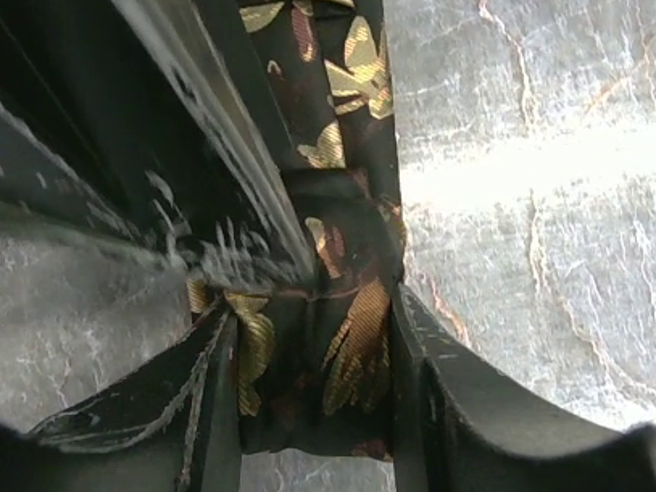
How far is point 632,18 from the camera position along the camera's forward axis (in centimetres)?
17.6

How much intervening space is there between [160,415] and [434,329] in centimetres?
5.3

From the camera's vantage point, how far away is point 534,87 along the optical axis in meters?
0.176

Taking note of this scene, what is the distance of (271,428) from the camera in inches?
5.74

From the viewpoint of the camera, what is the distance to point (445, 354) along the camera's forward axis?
0.334ft

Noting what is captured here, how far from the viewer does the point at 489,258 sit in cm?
17.4

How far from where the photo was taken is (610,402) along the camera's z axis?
0.169 m

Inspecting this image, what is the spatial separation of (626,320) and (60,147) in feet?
0.484

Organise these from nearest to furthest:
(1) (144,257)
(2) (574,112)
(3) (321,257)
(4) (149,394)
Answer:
(4) (149,394) < (1) (144,257) < (3) (321,257) < (2) (574,112)

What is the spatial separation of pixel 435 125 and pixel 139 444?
13.5 cm

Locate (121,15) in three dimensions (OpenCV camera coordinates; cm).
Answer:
(-2.5, -2.8, 7.5)

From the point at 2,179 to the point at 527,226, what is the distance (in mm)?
131

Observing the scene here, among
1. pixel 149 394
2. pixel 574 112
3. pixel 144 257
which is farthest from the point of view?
pixel 574 112

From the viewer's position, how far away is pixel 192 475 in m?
0.082

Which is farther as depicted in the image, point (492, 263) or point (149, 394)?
point (492, 263)

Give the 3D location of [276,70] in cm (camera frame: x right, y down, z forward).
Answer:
(-1.3, -4.6, 16.4)

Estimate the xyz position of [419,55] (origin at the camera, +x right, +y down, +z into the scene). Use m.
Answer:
(0.026, -0.054, 0.179)

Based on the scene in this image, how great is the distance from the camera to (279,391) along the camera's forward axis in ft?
0.472

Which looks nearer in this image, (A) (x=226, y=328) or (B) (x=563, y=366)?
(A) (x=226, y=328)

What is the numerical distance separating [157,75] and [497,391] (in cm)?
6.3

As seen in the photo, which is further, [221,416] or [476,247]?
[476,247]

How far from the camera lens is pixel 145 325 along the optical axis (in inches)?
7.00

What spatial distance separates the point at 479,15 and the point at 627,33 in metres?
0.042
